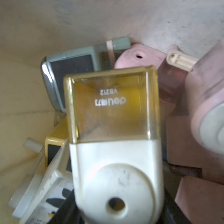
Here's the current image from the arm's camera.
finger alignment to the yellow-topped sharpener at (113, 137)	Left 2 millimetres, up 51 millimetres.
the yellow-topped sharpener at (113, 137) distance from lens	61 millimetres.
